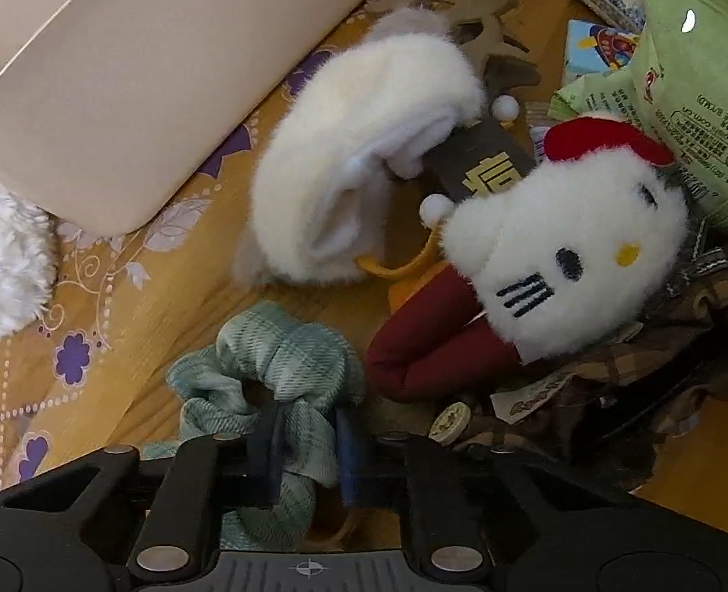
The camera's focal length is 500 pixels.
Check if the surface at 608,244 is closer to camera than the surface at 373,371. Answer: Yes.
If I'm looking through this camera, how far away is the green scrunchie seen at 272,372? A rough figure will do. Answer: 14 cm.
Find how much deeper the surface at 37,397 is than the surface at 17,111 in this image. A rough figure will do. Answer: 9 cm.
What's the camera depth reading for the surface at 274,78? A rough figure will do. Answer: 23 cm.
i need the depth for the surface at 153,198
A rough figure will do. Answer: 22 cm.
Along the viewing direction, how far away is the surface at 192,125? A rough figure will do. Answer: 21 cm.
